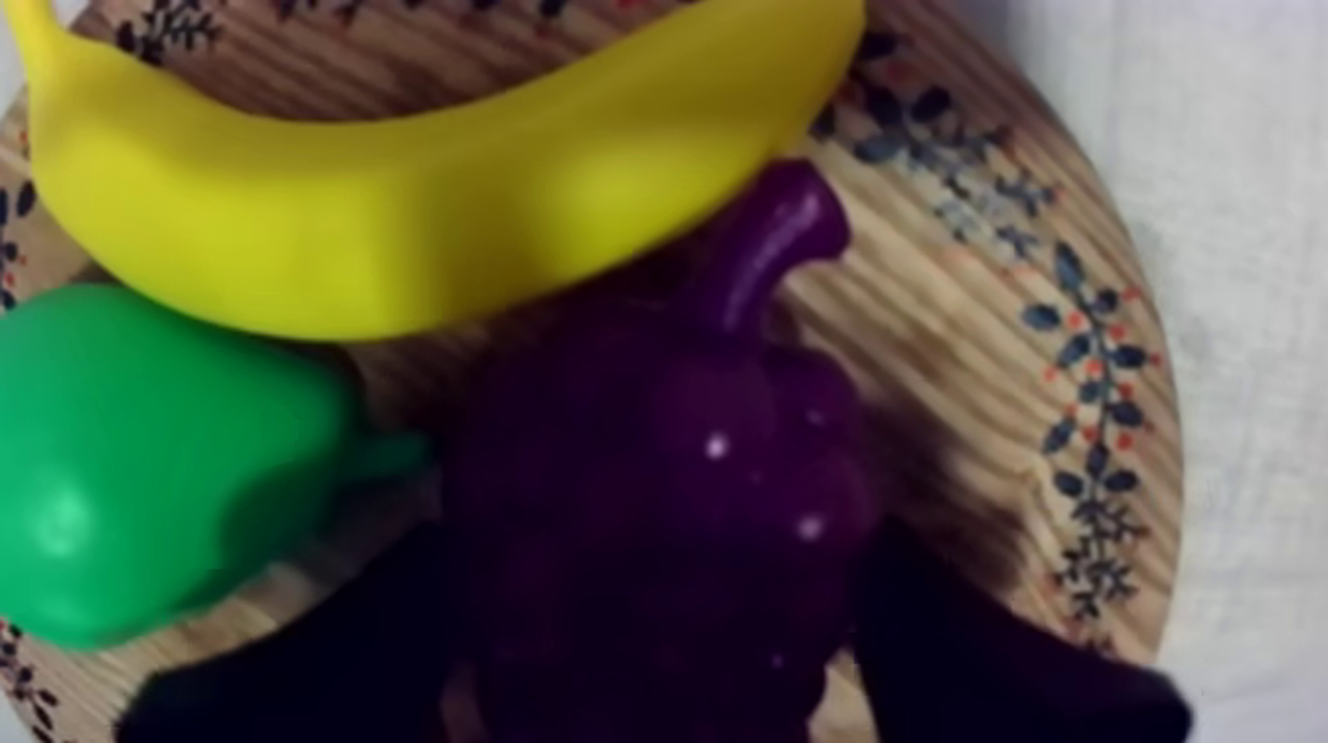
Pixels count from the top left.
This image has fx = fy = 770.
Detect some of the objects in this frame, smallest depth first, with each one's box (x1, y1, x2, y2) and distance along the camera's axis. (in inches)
1. yellow toy banana: [6, 0, 866, 340], 3.6 in
2. green toy pear: [0, 285, 425, 648], 3.6 in
3. round wooden plate: [0, 0, 1182, 743], 4.8 in

